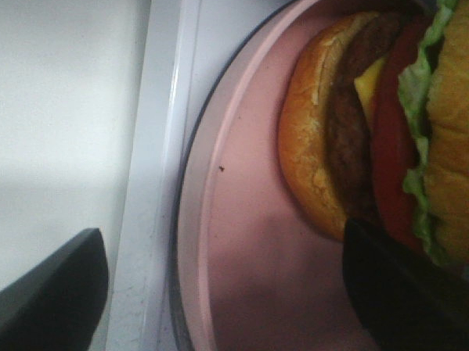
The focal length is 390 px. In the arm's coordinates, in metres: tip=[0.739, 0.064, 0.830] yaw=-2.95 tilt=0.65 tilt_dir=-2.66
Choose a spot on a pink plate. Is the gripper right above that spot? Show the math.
Pink plate: at (262, 284)
Spot straight below the gripper: (163, 217)
Offset right in the image: about 0.043 m
Offset up in the image: about -0.037 m
Image right, in the arm's axes = (cos(yaw), sin(yaw)) = (cos(-2.95), sin(-2.95)) = (-0.982, -0.190)
Image up, in the arm's axes = (-sin(yaw), cos(yaw)) = (0.190, -0.982)
Move = offset right * image right + offset up * image up = 0.043 * (-0.982, -0.190) + (-0.037) * (0.190, -0.982) = (-0.049, 0.028) m
Goal = tip + move = (0.739, 0.064) + (-0.049, 0.028) = (0.690, 0.092) m
Distance to move = sqrt((-0.049)^2 + 0.028^2) = 0.056 m
Lined up (within 0.02 m)? 0.056 >= 0.02, so no
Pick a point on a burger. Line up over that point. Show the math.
Burger: at (373, 126)
Spot straight below the gripper: (163, 217)
Offset right in the image: about 0.054 m
Offset up in the image: about 0.036 m
Image right, in the arm's axes = (cos(yaw), sin(yaw)) = (cos(-2.95), sin(-2.95)) = (-0.982, -0.190)
Image up, in the arm's axes = (-sin(yaw), cos(yaw)) = (0.190, -0.982)
Move = offset right * image right + offset up * image up = 0.054 * (-0.982, -0.190) + 0.036 * (0.190, -0.982) = (-0.046, -0.046) m
Goal = tip + move = (0.739, 0.064) + (-0.046, -0.046) = (0.693, 0.018) m
Distance to move = sqrt((-0.046)^2 + (-0.046)^2) = 0.065 m
Lined up already (within 0.02 m)? 0.065 >= 0.02, so no
